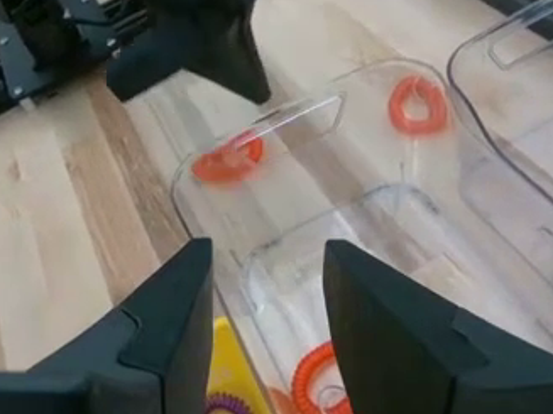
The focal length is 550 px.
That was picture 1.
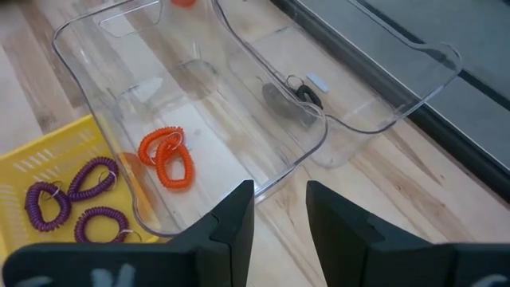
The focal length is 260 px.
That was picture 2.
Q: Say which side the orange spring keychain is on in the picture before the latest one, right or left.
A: right
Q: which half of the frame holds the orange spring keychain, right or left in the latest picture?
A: left
